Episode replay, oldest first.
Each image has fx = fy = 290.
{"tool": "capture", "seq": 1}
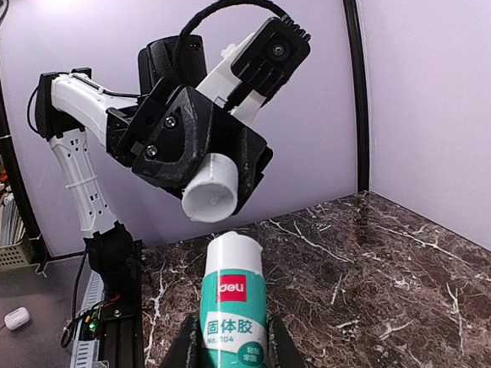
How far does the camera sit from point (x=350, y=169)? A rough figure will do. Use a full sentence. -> The z-distance from the camera to point (x=350, y=169) is 92 cm.
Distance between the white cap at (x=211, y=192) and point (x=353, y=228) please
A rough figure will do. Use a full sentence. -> A straight line from the white cap at (x=211, y=192) to point (x=353, y=228) would be 63 cm long.
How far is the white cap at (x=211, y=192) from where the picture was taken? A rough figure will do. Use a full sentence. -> The white cap at (x=211, y=192) lies at roughly 12 cm from the camera.
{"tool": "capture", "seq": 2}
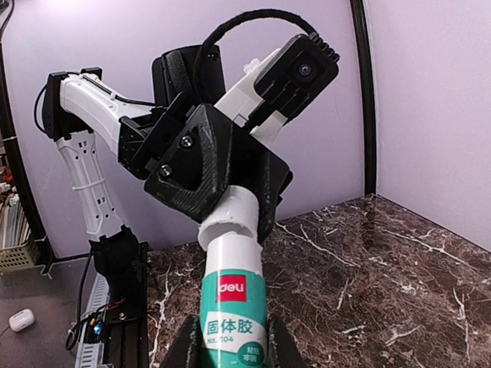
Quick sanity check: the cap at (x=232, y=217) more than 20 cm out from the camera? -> No.
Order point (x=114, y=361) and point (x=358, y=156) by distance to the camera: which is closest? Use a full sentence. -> Of point (x=114, y=361) and point (x=358, y=156), nearest the camera position is point (x=114, y=361).
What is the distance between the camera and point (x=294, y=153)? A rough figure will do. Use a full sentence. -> The distance between the lens and point (x=294, y=153) is 82 cm.
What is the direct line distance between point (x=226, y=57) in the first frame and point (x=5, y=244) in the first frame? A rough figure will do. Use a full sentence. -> Point (x=226, y=57) in the first frame and point (x=5, y=244) in the first frame are 82 cm apart.
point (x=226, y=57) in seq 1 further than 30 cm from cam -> No.
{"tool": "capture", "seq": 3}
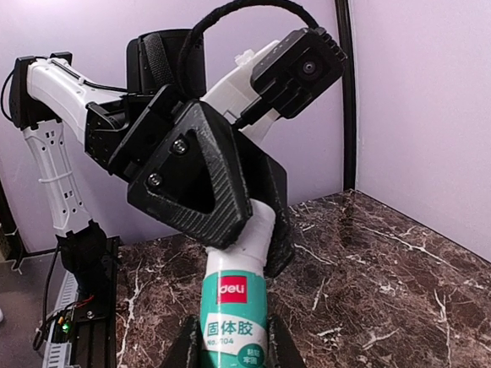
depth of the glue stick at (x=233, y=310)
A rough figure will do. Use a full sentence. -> The depth of the glue stick at (x=233, y=310) is 8 cm.
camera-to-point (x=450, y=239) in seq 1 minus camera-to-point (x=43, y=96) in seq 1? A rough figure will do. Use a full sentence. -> The additional distance from the camera to point (x=450, y=239) in seq 1, beyond point (x=43, y=96) in seq 1, is 18 cm.
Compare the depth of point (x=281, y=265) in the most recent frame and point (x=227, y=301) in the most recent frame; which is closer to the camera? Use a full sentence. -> Checking point (x=281, y=265) in the most recent frame against point (x=227, y=301) in the most recent frame, the one with less depth is point (x=227, y=301) in the most recent frame.
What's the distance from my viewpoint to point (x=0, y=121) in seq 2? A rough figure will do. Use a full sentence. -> The scene depth at point (x=0, y=121) in seq 2 is 53 cm.
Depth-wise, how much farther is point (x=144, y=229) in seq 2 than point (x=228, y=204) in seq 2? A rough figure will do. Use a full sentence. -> The offset in depth of point (x=144, y=229) in seq 2 relative to point (x=228, y=204) in seq 2 is 62 cm.
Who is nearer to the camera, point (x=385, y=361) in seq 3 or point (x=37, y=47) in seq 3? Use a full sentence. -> The nearer to the camera, of point (x=385, y=361) in seq 3 and point (x=37, y=47) in seq 3, is point (x=385, y=361) in seq 3.
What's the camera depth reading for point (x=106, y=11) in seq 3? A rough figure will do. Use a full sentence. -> The distance between the lens and point (x=106, y=11) in seq 3 is 53 cm.
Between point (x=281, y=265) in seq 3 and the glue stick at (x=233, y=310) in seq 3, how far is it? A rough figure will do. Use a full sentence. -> Taking depth into account, the glue stick at (x=233, y=310) in seq 3 and point (x=281, y=265) in seq 3 are 4 cm apart.
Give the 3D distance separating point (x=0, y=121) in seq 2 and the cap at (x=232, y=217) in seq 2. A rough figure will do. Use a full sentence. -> Going straight from point (x=0, y=121) in seq 2 to the cap at (x=232, y=217) in seq 2 covers 75 cm.
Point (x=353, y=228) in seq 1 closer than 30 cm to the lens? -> No.
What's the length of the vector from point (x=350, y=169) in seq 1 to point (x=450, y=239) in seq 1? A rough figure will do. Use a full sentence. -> Point (x=350, y=169) in seq 1 and point (x=450, y=239) in seq 1 are 43 cm apart.
